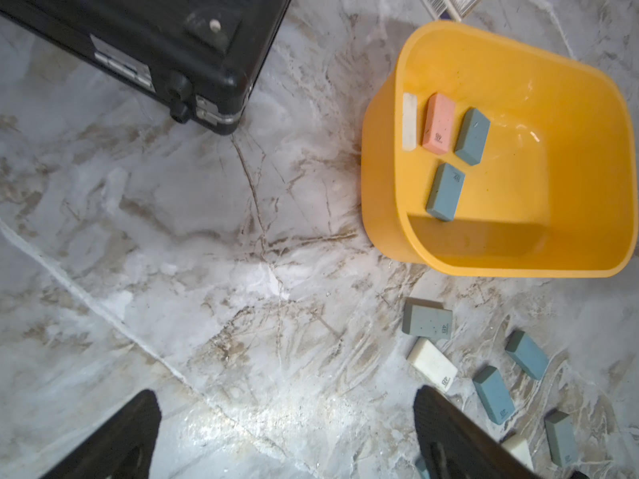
(1) Robot, how far are your fingertips from the yellow box at (545,220)? Answer in a sentence.
Solution: The gap is 33.4 centimetres.
(2) If the end effector wanted to touch the black case at (188,50), how should it shift along each of its own axes? Answer in a sentence.
Solution: The fingertips need to go 5.1 centimetres left, 11.0 centimetres up and 10.7 centimetres forward.
(3) tool tip to the white eraser at (428,360), distance please
Answer in a sentence.
Solution: I'd put it at 18.8 centimetres.
